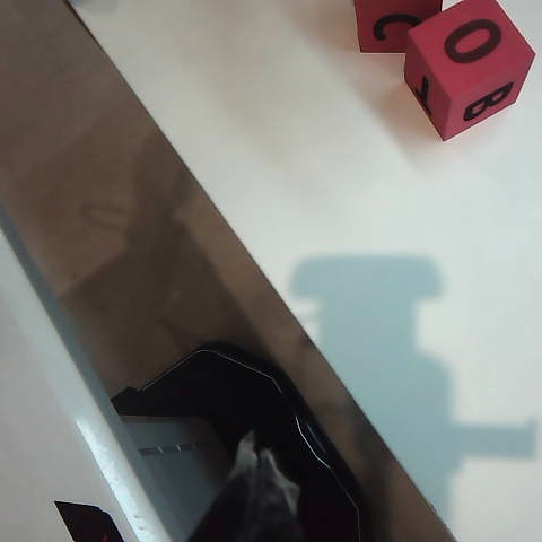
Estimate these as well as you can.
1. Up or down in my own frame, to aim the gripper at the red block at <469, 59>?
Move the gripper up.
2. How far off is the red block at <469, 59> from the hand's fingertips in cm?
It's 25.7cm.
